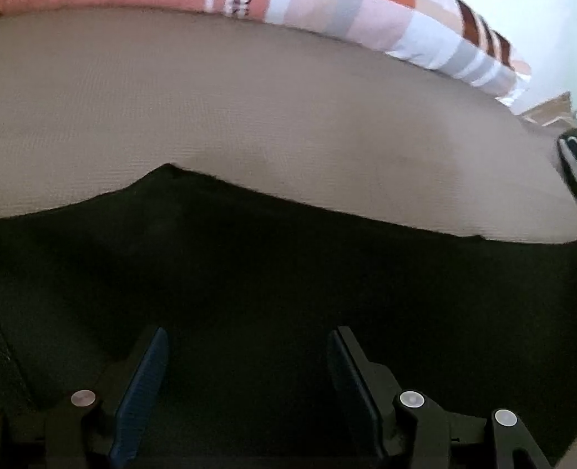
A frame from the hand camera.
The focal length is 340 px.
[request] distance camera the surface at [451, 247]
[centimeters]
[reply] 23 cm.
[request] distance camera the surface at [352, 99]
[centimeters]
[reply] 32 cm.
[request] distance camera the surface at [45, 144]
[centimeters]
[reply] 18 cm.
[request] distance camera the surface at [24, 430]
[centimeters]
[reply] 5 cm.
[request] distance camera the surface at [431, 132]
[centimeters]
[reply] 35 cm.
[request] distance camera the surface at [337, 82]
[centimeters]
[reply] 34 cm.
